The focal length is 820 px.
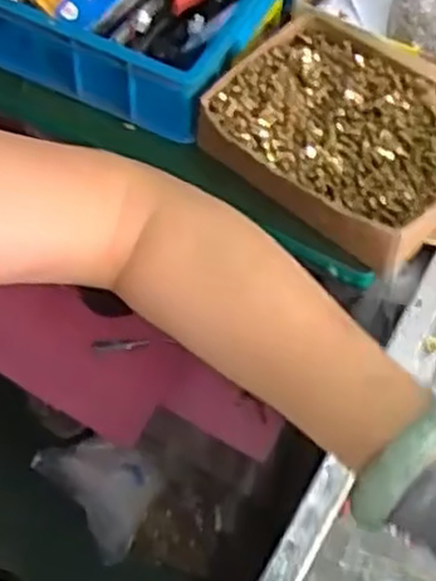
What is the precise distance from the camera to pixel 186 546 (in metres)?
1.230

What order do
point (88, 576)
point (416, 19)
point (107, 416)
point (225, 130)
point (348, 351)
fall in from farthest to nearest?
point (88, 576) → point (107, 416) → point (416, 19) → point (225, 130) → point (348, 351)

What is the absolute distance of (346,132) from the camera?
701 mm

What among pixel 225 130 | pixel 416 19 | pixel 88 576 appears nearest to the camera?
pixel 225 130

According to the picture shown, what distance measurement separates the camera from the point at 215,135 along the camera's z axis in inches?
26.33

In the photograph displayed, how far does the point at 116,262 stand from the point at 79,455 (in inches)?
38.04

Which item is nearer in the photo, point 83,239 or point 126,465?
point 83,239

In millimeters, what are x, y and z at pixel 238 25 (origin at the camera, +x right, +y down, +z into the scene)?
(18, -231, 700)

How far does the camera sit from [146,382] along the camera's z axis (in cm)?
105.5

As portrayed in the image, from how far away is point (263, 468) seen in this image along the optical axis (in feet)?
4.045

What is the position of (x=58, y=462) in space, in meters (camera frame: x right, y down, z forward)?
(-0.250, 0.267, 1.302)

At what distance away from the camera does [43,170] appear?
1.223 feet

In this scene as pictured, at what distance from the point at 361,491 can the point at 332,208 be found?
313mm

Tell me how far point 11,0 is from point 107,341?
49.2 centimetres

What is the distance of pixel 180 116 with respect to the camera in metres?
0.683

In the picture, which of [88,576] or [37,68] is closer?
[37,68]

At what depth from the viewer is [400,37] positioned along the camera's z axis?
0.744 meters

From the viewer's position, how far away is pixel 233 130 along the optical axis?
26.51 inches

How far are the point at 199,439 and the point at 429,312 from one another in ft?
2.212

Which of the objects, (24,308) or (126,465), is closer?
(24,308)

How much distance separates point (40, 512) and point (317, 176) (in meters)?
0.812

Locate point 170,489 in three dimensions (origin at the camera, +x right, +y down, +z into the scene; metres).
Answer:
(-0.075, 0.310, 1.314)

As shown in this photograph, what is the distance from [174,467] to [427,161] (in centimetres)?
75.5
